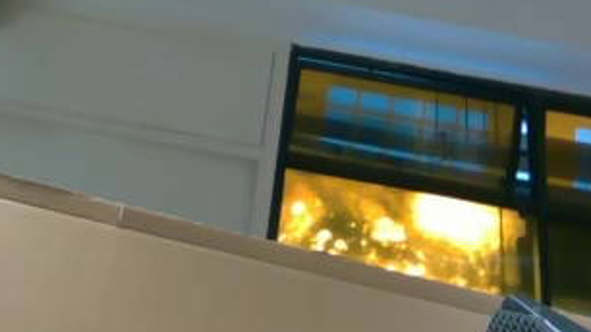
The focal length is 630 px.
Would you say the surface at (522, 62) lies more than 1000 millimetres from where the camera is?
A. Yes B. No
A
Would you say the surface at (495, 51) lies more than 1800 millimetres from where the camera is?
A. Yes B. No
A
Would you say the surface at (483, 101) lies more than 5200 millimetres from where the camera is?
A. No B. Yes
A
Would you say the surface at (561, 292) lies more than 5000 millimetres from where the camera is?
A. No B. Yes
A
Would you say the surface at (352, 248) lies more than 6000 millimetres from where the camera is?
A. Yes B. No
B
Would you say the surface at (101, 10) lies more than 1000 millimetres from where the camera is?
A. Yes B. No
A
